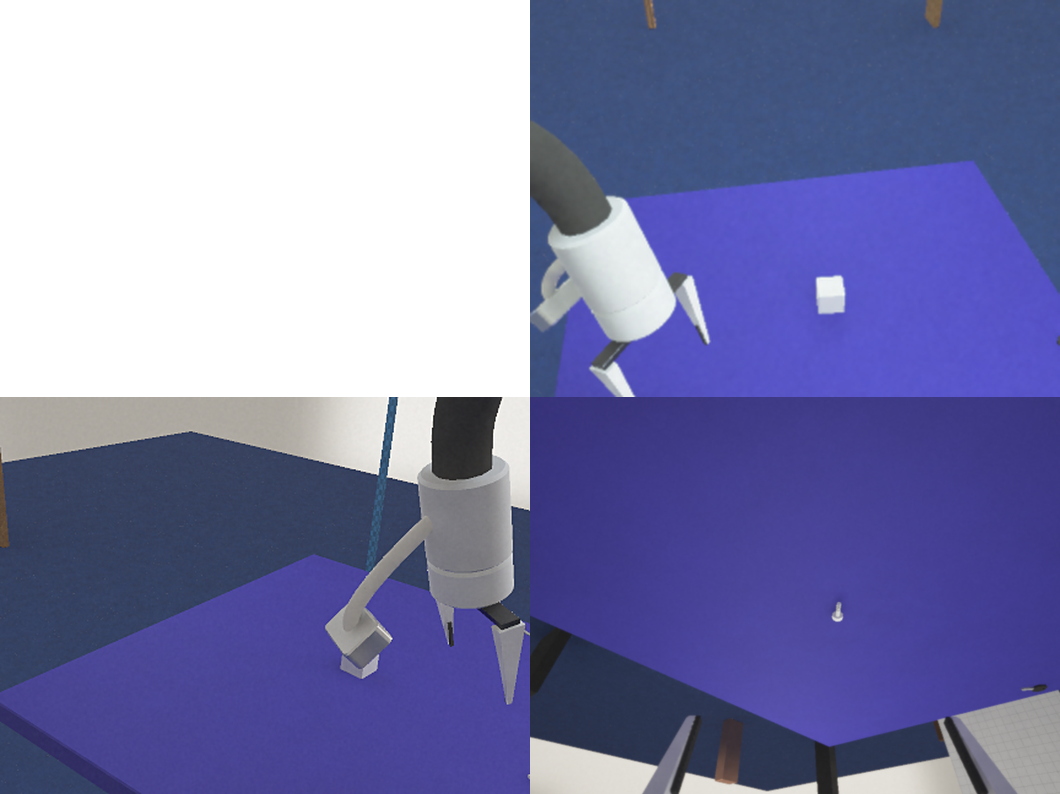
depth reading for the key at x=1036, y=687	500 millimetres
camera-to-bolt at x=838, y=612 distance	343 millimetres
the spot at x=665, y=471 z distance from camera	231 millimetres
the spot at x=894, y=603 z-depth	345 millimetres
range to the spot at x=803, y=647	410 millimetres
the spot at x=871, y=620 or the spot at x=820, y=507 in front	the spot at x=820, y=507
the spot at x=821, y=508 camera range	255 millimetres
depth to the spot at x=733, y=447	218 millimetres
